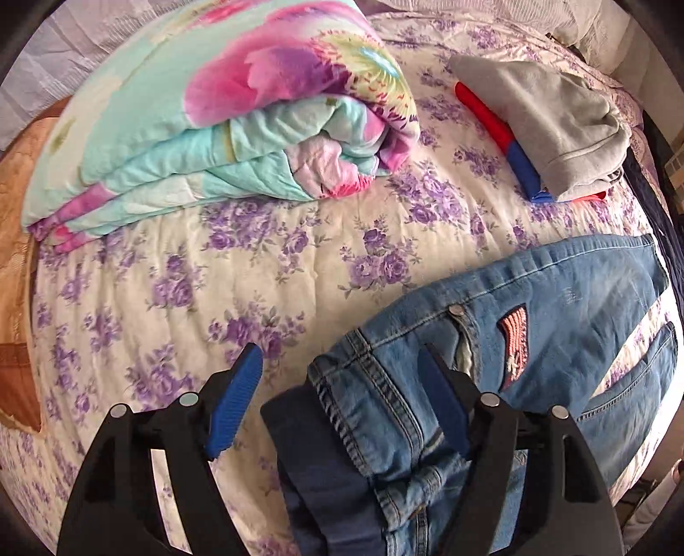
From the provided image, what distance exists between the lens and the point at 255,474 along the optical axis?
14.0cm

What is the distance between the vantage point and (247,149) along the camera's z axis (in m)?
0.16

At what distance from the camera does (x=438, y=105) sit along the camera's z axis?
262 millimetres

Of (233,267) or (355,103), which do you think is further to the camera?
(233,267)

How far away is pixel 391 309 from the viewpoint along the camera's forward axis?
0.474 feet

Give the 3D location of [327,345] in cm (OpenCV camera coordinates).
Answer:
(-0.8, 4.2, 16.9)

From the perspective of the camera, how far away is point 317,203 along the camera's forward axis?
199 millimetres

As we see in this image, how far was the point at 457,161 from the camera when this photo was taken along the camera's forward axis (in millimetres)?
229

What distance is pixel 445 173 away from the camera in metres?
0.22

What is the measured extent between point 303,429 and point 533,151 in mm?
313

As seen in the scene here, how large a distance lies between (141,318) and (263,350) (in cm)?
10.8

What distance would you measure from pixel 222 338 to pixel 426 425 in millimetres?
142

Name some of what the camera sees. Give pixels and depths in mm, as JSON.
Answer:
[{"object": "button", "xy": [458, 310], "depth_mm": 143}, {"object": "waistband", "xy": [363, 385], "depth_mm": 127}]

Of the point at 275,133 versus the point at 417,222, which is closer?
the point at 275,133

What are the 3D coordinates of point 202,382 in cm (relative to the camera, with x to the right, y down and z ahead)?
(-9.6, 7.1, 15.6)

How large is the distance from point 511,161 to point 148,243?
381 millimetres

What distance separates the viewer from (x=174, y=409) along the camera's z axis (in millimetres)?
64

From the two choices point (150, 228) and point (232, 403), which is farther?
point (150, 228)
